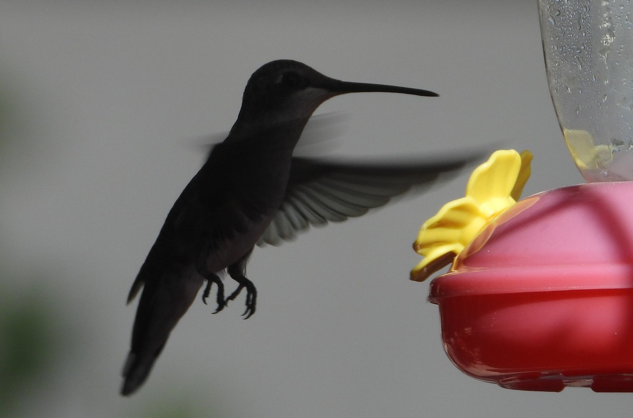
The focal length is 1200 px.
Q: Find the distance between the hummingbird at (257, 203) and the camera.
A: 22.1 cm, roughly.
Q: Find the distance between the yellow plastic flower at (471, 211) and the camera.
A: 19.7 cm, roughly.
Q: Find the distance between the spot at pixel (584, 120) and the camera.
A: 21.6 cm, roughly.
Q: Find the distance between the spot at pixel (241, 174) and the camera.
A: 22.0 cm, roughly.
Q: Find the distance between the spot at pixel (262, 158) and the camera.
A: 21.4 cm, roughly.
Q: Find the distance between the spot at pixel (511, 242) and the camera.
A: 17.8 cm, roughly.
